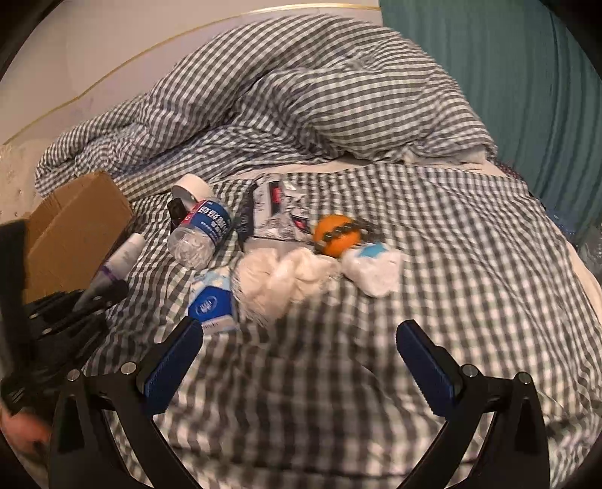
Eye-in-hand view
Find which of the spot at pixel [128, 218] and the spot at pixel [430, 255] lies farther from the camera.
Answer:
The spot at pixel [128, 218].
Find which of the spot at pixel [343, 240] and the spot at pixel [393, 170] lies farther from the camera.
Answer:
The spot at pixel [393, 170].
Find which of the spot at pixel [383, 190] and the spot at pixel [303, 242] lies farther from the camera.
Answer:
The spot at pixel [383, 190].
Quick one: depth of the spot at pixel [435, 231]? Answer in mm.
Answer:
284 mm.
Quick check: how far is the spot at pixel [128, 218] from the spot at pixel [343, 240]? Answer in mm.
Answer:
359 mm.
